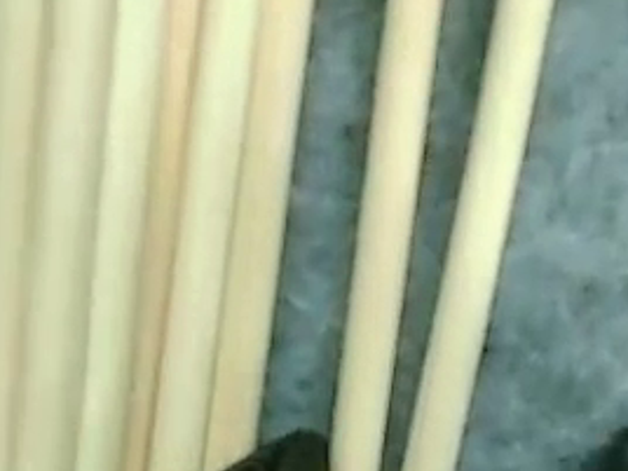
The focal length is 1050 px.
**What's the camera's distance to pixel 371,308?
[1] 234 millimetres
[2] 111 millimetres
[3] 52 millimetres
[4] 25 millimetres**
2

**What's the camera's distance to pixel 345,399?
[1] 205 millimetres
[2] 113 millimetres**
2

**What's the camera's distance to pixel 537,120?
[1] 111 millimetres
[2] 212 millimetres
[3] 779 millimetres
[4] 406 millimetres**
1

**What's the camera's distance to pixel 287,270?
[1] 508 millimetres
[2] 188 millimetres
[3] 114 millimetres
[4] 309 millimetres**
3

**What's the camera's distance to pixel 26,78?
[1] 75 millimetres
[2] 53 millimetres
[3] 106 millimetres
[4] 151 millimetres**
3

